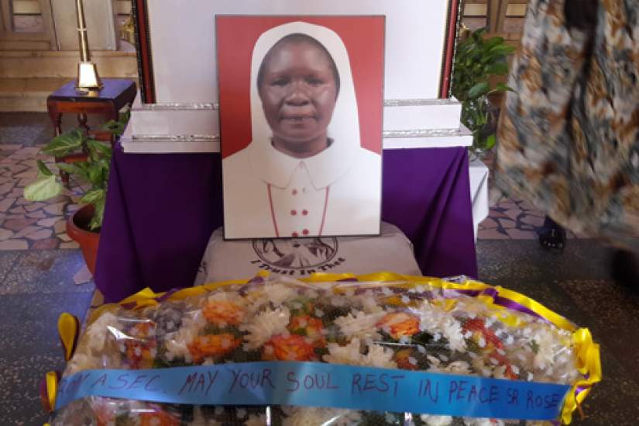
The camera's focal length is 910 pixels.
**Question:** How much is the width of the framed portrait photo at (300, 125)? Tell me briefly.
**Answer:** The physical width of the framed portrait photo at (300, 125) comes out to 0.42 m.

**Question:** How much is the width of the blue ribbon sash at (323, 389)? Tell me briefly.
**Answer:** The physical width of the blue ribbon sash at (323, 389) comes out to 0.07 m.

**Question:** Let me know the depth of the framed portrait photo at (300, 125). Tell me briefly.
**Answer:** The z-distance from the camera to the framed portrait photo at (300, 125) is 2.39 m.

